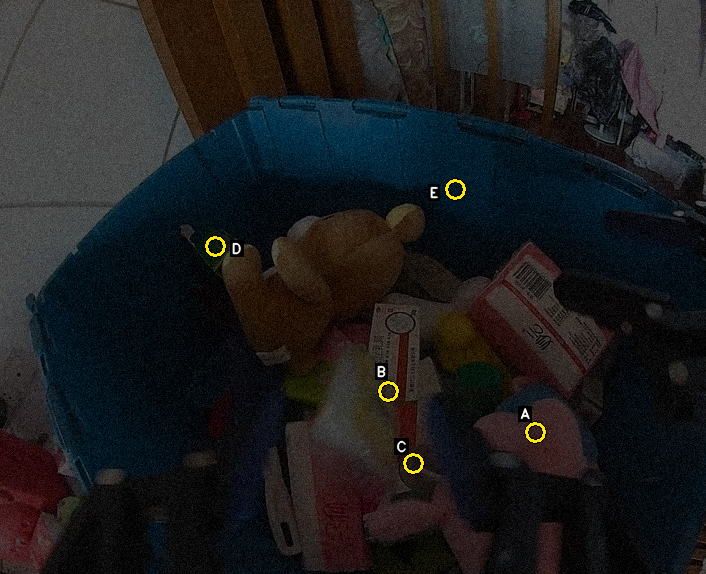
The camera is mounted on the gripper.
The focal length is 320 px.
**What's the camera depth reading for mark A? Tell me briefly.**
The depth is 10.0 centimeters.

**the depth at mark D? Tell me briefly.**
Looks like 39.6 centimeters.

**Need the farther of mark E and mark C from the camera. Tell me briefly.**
The more distant is mark E.

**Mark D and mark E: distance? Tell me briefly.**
The distance is about 30.1 centimeters.

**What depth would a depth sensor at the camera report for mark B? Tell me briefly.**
Estimated at 21.5 centimeters.

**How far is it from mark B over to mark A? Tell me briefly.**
Roughly 12.5 centimeters in a straight line.

